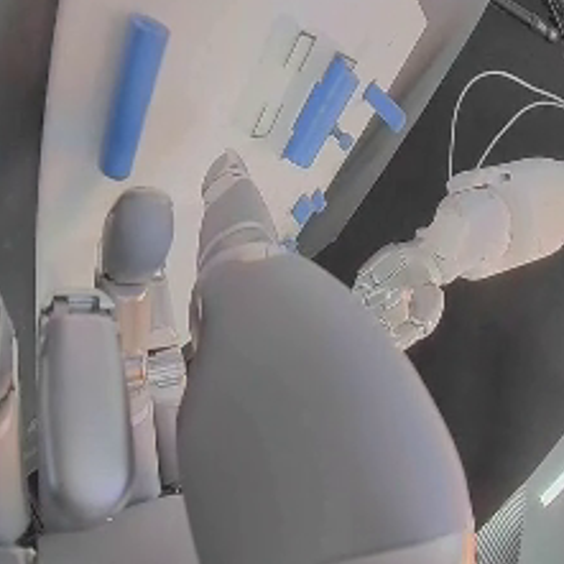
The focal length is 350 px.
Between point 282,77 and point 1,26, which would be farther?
point 282,77

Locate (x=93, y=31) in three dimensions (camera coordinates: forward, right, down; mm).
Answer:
(87, -57, -65)

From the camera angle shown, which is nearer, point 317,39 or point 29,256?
point 29,256

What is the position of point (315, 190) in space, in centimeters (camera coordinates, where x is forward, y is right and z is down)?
(38.6, 3.8, -8.2)

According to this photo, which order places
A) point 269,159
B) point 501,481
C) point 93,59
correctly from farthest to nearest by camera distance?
point 501,481, point 269,159, point 93,59

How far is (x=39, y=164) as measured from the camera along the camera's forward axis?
0.10 meters

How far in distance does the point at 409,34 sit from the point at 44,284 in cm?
37.5

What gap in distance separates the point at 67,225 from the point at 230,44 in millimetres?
100

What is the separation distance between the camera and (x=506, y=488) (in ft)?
3.33

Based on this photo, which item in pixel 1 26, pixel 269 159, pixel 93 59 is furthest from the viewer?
pixel 269 159

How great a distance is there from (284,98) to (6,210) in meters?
0.16

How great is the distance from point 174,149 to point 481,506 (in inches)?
53.95

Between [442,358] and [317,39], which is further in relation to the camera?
[442,358]

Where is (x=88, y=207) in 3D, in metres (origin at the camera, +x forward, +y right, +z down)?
(0.138, -0.087, -0.028)

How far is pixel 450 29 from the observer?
456mm

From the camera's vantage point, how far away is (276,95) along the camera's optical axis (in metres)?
0.19

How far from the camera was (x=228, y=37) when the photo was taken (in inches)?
5.37

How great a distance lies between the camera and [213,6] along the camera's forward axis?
0.12 meters

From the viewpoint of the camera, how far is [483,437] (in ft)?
3.34

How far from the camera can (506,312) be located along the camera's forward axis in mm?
930

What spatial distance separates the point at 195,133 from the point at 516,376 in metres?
1.14

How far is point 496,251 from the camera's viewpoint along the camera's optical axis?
0.41m

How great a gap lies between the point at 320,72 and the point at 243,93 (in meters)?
0.06
